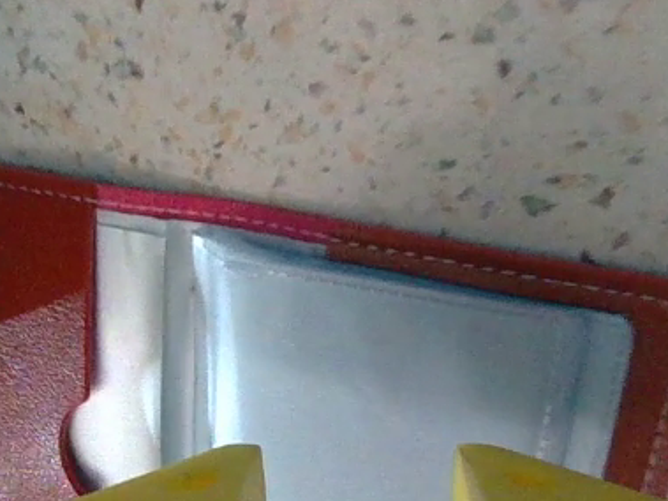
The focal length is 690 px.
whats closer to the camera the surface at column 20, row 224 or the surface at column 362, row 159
The surface at column 362, row 159

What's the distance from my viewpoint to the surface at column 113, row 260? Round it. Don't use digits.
Thirteen centimetres

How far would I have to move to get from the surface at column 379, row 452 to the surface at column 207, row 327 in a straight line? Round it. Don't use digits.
Four centimetres

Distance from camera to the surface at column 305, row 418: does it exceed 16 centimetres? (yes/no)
No

